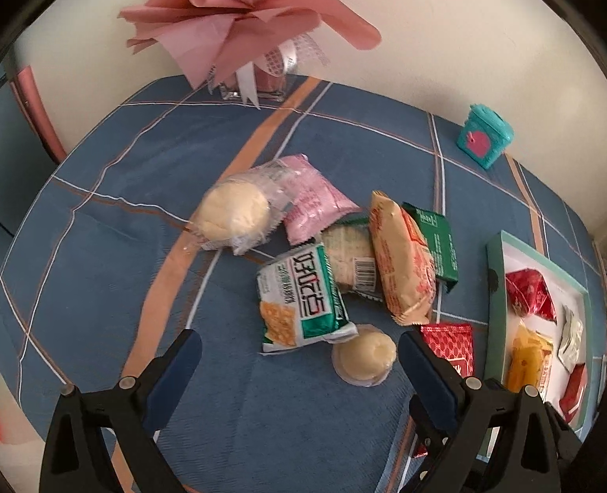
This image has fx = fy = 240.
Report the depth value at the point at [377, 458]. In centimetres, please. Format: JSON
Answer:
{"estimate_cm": 12.3}
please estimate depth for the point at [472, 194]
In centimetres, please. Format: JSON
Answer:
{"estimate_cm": 26.3}
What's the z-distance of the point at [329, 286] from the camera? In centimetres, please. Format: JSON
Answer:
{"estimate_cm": 14.8}
